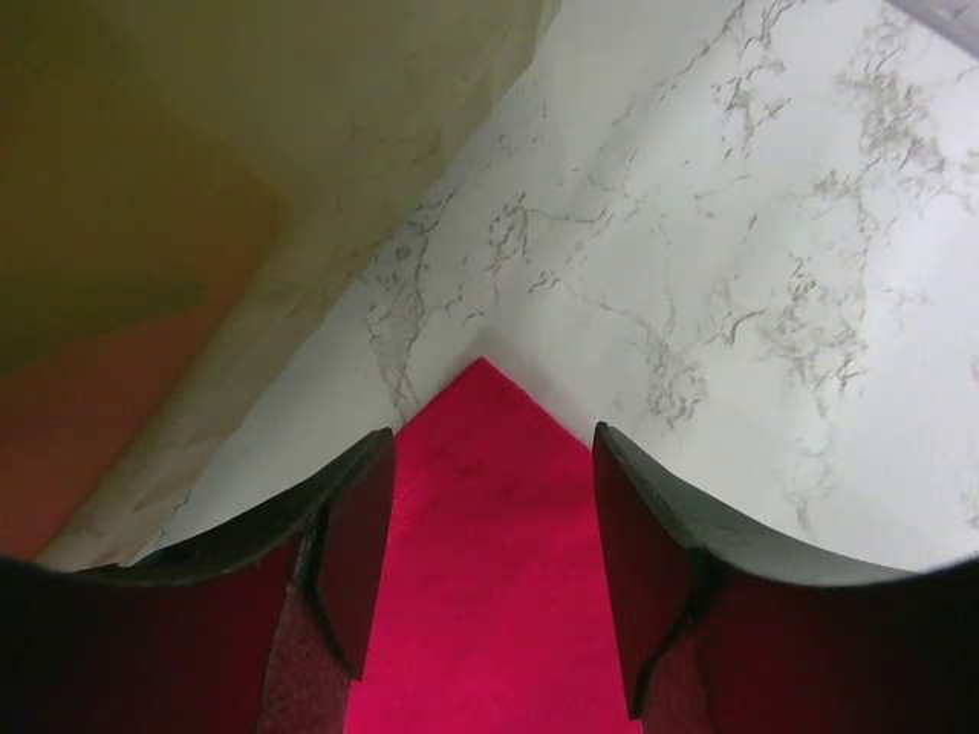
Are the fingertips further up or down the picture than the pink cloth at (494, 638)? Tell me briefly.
The fingertips are further up in the picture.
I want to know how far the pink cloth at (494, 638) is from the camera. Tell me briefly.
Looks like 17.6 cm.
